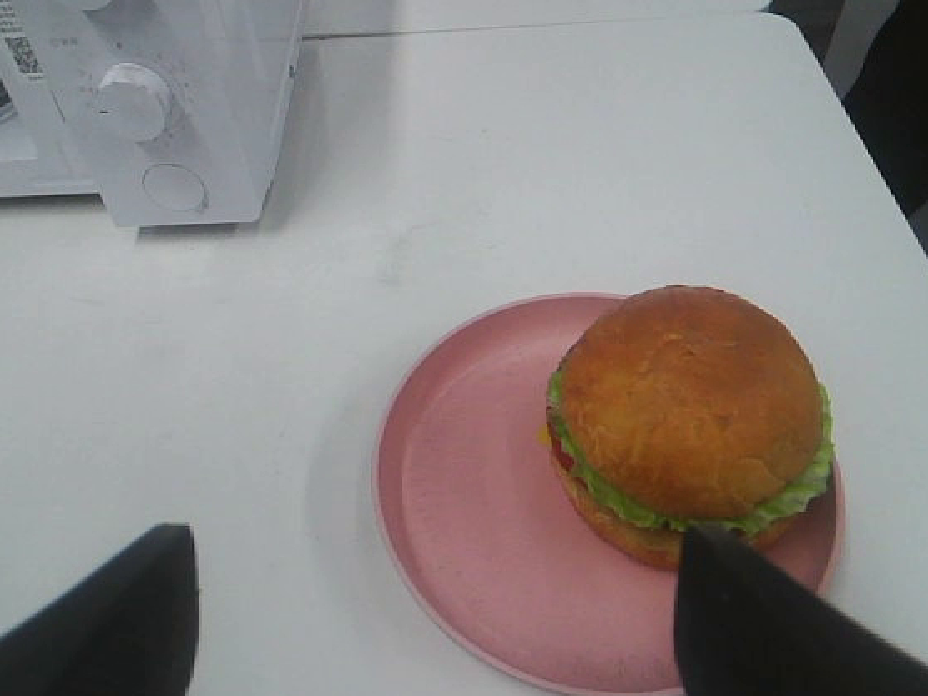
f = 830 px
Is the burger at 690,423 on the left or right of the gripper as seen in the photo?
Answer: Right!
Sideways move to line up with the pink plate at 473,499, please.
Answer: I'd say 0.02 meters right.
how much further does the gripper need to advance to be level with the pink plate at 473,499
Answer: Roughly 0.25 meters.
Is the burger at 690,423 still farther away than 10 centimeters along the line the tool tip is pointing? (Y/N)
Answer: Y
